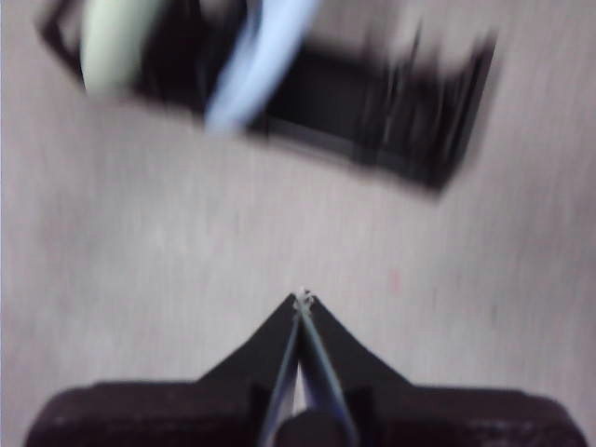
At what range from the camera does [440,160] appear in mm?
358

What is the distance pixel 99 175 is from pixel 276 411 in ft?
1.34

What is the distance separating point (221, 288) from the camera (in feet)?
1.29

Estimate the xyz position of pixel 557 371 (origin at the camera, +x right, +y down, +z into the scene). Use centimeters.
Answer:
(21.3, 12.6, 35.7)

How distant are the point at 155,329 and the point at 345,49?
0.34 meters

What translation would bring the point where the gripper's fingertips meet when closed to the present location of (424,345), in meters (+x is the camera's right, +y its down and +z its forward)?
(0.103, 0.078, 0.246)

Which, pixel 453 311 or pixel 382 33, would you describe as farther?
pixel 382 33

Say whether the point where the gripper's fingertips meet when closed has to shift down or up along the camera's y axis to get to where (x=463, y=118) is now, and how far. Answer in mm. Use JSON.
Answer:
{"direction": "up", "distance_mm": 114}

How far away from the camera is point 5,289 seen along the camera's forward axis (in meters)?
0.40

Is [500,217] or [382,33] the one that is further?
[382,33]

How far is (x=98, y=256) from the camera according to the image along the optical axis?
1.328ft

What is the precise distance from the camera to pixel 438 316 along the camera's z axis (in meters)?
0.38

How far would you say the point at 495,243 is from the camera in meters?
0.39

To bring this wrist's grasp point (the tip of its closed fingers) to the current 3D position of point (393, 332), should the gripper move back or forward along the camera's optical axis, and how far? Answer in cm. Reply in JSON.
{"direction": "forward", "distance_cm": 25.0}

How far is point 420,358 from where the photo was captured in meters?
0.37

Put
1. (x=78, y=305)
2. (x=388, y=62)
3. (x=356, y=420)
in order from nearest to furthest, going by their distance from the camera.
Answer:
(x=356, y=420) < (x=78, y=305) < (x=388, y=62)

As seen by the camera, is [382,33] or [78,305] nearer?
[78,305]

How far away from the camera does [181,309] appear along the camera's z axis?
0.39 meters

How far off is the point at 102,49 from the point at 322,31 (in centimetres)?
24.0

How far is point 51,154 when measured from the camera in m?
0.44

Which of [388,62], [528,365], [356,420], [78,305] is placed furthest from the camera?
[388,62]

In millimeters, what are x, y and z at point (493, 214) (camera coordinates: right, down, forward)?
(177, -7, 399)

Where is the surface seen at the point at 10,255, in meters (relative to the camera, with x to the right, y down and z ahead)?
(-0.286, 0.032, 0.408)

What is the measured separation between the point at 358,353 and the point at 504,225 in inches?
13.76

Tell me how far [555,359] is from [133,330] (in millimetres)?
371

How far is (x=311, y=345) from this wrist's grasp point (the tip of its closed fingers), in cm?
2.0

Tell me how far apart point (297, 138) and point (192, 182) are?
115mm
